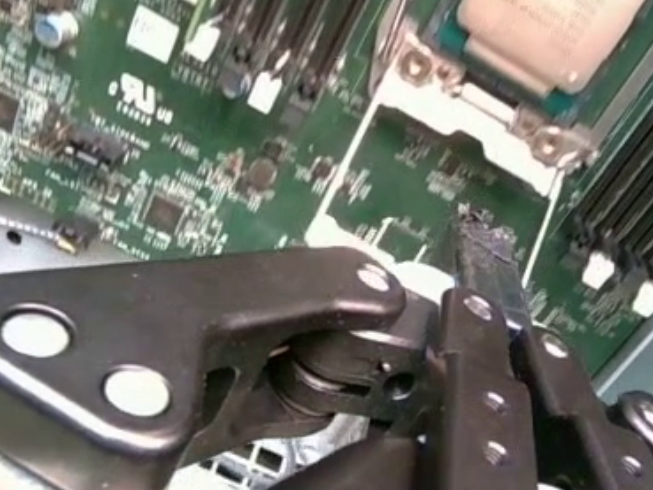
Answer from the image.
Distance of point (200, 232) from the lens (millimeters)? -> 248 mm
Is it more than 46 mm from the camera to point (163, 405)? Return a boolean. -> true
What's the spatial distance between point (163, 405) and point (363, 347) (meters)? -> 0.042 m
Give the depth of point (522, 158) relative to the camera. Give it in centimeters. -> 20.8 cm
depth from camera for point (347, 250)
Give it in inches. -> 4.7 in
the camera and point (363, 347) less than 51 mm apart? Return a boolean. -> false
